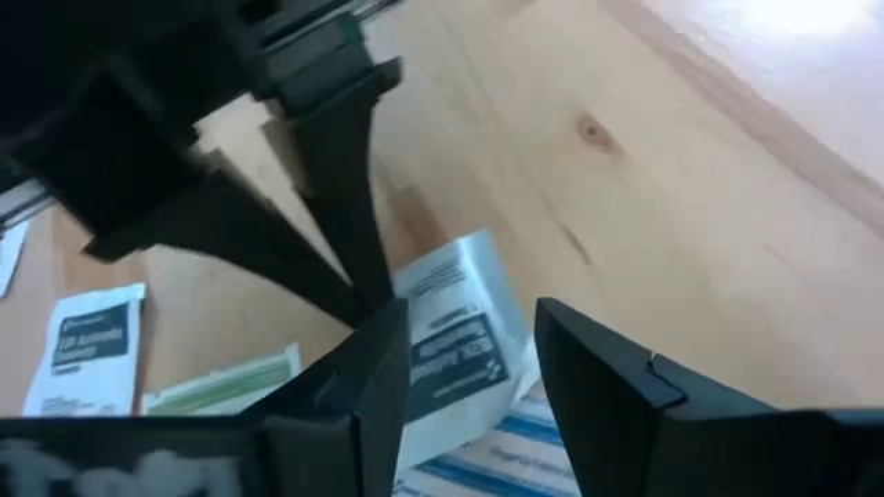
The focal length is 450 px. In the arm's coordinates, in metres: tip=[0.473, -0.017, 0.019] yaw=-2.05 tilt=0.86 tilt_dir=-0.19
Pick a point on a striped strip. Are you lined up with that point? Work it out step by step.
Striped strip: at (484, 478)
Spot straight below the gripper: (500, 341)
Gap right in the image ≈ -0.007 m
Gap up in the image ≈ -0.035 m
Image right, in the arm's axes = (cos(yaw), sin(yaw)) = (cos(-2.05), sin(-2.05)) = (-0.461, -0.887)
Image up, in the arm's axes = (-sin(yaw), cos(yaw)) = (0.887, -0.461)
Move = gap right × image right + gap up × image up = -0.007 × (-0.461, -0.887) + (-0.035) × (0.887, -0.461) = (-0.028, 0.022) m
Goal = tip + move = (0.473, -0.017) + (-0.028, 0.022) = (0.445, 0.005) m
Length of the move = √((-0.028)² + 0.022²) = 0.036 m
Lined up (within 0.02 m)? 0.036 ≥ 0.02, so no
